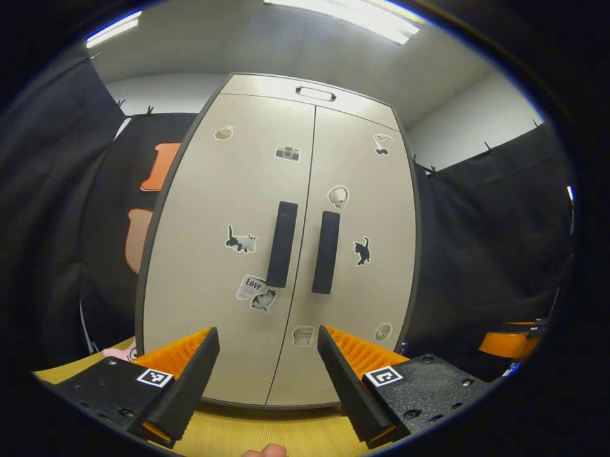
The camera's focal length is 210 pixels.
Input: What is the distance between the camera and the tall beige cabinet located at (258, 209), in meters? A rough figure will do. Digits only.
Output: 0.33
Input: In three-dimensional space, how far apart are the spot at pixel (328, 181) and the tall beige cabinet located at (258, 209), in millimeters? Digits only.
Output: 147
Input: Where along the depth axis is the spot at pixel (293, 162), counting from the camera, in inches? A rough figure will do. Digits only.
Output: 15
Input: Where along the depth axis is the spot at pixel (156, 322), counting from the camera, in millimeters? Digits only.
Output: 238
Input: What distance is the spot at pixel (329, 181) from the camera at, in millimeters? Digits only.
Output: 377
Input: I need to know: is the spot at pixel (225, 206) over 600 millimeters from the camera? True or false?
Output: false
